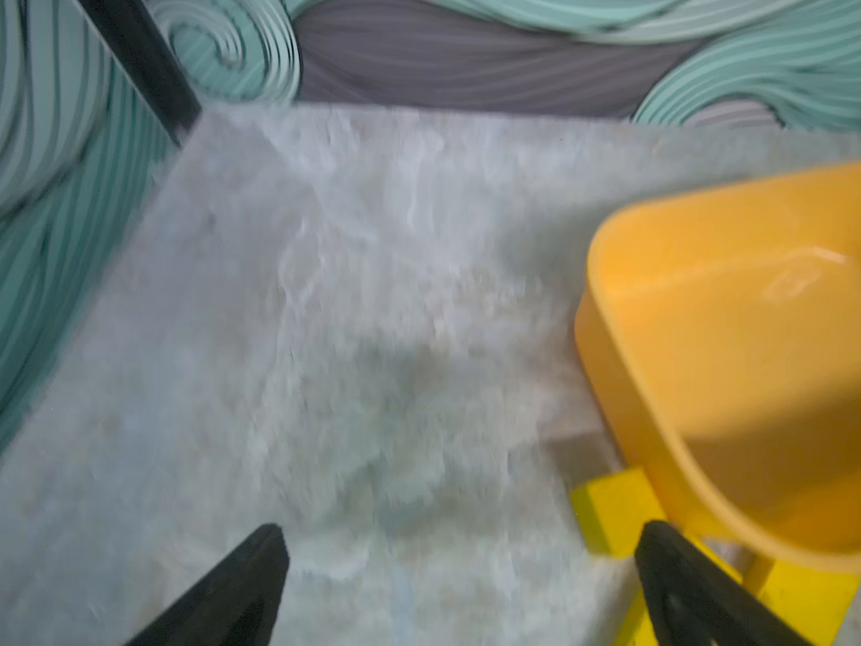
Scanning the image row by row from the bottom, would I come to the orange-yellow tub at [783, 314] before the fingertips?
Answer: No.
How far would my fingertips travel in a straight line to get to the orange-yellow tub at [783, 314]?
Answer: 25.5 cm.
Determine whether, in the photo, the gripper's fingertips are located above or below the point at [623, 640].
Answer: Above.
